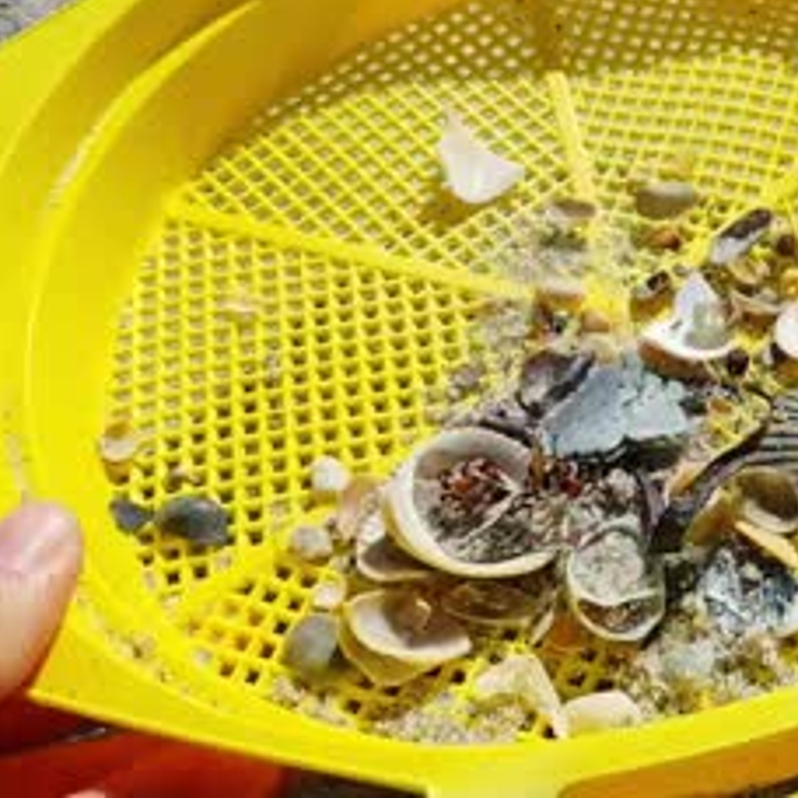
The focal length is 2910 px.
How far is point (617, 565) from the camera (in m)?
0.545
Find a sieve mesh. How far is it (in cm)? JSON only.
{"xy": [456, 278], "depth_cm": 60.5}
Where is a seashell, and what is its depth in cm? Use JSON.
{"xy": [470, 505], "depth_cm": 55.4}
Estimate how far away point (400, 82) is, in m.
0.643
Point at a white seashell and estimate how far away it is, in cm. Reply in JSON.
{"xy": [421, 523], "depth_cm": 54.8}
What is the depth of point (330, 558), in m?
0.558
